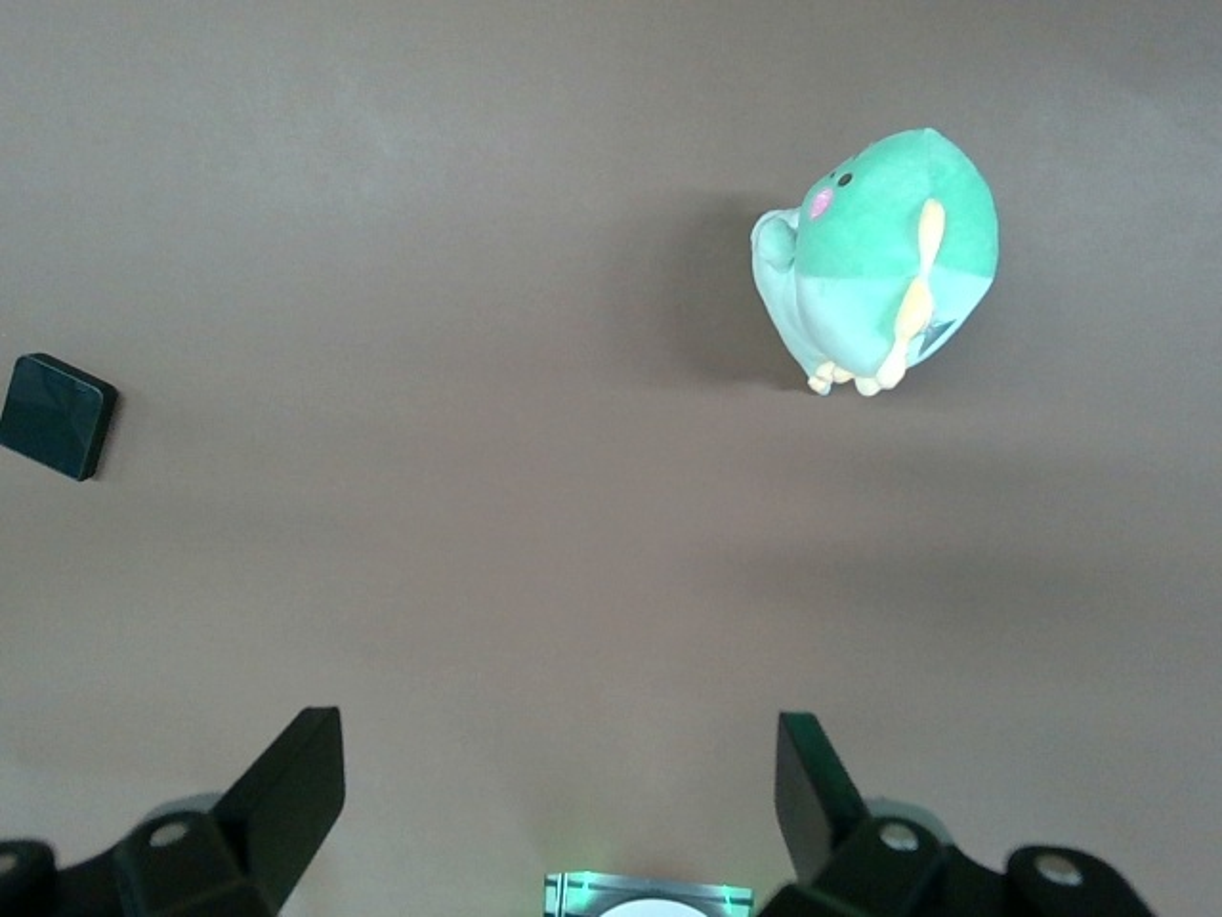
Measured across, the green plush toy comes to 10.7cm.
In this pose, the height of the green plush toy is 18.3cm.
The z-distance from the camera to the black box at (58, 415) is 58.2cm.
